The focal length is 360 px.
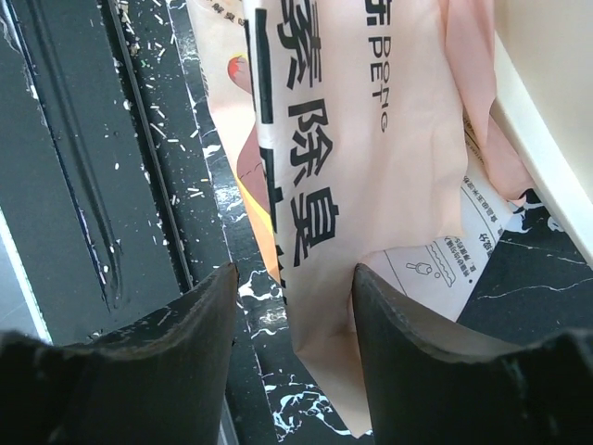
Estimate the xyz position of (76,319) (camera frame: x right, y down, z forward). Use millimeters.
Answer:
(-178, 74, 285)

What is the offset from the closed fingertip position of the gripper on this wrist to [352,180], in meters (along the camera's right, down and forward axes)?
(0.020, -0.035, -0.025)

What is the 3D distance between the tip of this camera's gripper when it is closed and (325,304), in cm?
2.1

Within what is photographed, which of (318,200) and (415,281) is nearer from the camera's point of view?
(318,200)

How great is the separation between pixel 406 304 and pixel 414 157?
0.225 ft

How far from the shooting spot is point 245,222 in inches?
10.31

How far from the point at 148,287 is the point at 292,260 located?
204 mm

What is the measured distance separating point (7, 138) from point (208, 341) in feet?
0.87

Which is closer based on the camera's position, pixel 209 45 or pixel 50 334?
pixel 209 45

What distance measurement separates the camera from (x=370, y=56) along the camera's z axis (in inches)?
4.50

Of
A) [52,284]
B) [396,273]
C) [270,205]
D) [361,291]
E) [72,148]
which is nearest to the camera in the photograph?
[270,205]

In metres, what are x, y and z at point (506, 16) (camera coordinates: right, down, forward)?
(0.077, -0.079, 0.134)

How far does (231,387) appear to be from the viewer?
0.996ft

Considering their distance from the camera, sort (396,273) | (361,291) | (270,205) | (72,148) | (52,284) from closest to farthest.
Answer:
(270,205), (361,291), (396,273), (72,148), (52,284)

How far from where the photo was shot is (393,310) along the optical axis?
9.4 cm

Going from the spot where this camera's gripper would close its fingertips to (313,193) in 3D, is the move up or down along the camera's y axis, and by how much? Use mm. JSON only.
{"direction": "up", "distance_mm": 30}

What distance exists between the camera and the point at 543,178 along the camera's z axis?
6.31 inches

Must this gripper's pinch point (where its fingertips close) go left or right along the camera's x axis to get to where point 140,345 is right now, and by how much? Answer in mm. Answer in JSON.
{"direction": "left", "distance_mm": 29}

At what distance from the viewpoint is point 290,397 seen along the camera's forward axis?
0.29m

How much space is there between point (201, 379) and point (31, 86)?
0.868 ft

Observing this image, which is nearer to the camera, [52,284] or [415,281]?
[415,281]

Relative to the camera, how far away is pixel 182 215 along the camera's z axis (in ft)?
0.92

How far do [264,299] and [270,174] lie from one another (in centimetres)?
19.1

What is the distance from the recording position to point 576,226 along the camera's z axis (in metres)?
0.16

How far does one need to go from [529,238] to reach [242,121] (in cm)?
20.8

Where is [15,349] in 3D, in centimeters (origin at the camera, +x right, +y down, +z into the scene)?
(-2.8, 1.2, 3.5)

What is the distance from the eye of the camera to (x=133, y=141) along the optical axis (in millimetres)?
254
